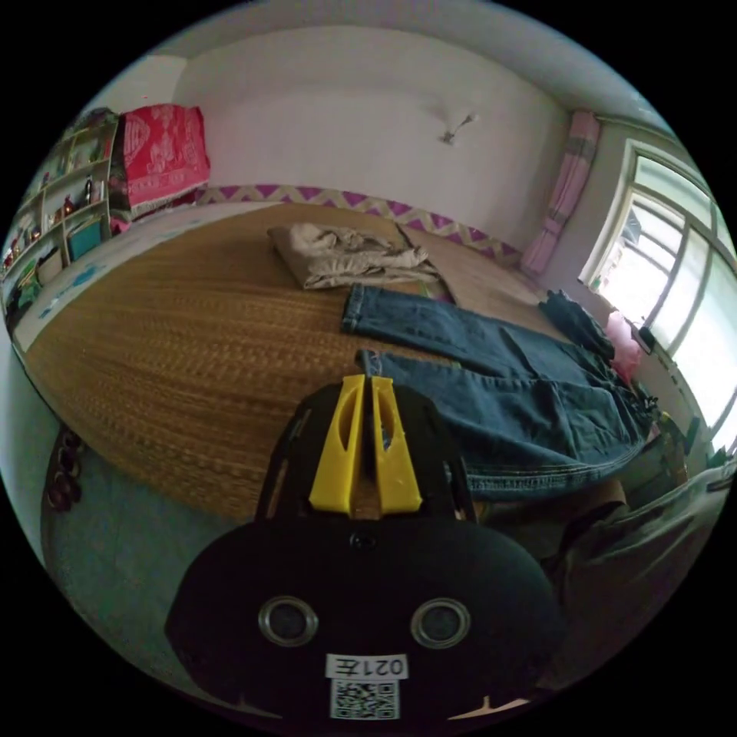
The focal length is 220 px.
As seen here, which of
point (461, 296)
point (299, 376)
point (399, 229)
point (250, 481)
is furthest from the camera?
point (399, 229)

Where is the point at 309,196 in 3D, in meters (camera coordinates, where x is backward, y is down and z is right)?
(-1.595, -1.684, -0.606)

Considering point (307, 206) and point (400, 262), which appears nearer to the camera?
point (400, 262)

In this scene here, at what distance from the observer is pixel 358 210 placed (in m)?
1.753

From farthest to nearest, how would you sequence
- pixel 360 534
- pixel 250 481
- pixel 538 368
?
pixel 538 368, pixel 250 481, pixel 360 534

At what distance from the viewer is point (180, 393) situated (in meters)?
0.199

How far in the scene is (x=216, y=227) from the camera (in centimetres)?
69.3

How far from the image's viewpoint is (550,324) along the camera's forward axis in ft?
2.759

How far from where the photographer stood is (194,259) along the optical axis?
43.8cm

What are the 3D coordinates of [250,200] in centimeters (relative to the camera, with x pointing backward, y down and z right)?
(-147.8, -166.9, -117.4)

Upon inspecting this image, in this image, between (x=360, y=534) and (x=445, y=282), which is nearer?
(x=360, y=534)

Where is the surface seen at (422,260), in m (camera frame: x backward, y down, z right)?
(-0.610, -0.354, 0.154)

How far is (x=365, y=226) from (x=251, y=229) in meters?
0.739

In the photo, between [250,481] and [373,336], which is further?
[373,336]

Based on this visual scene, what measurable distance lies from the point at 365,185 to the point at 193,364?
7.278 feet

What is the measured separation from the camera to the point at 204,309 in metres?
0.304

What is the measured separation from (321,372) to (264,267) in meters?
0.365

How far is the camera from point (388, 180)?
5.080ft

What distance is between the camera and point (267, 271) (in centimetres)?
43.7

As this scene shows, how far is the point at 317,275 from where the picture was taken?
1.255 feet

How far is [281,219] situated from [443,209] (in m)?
1.671

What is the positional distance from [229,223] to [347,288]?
90.2cm

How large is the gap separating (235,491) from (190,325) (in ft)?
0.905
